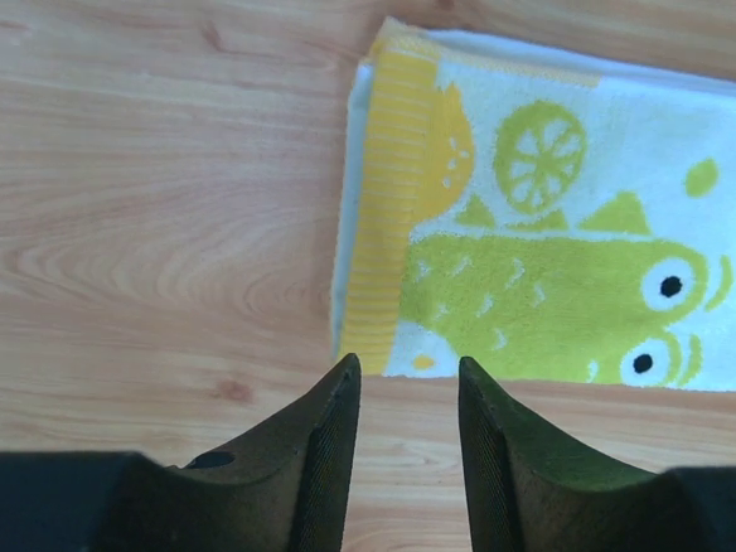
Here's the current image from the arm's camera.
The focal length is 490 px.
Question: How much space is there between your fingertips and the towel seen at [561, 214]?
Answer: Approximately 9 centimetres

